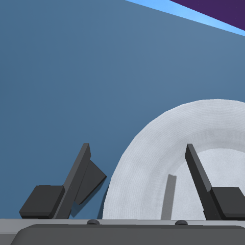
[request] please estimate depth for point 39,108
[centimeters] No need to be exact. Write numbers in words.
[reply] Sixteen centimetres.
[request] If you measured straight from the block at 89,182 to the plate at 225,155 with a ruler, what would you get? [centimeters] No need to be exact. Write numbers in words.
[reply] Twelve centimetres.
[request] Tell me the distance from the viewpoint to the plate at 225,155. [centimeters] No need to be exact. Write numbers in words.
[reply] Fourteen centimetres.
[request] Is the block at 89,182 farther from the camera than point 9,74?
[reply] No.
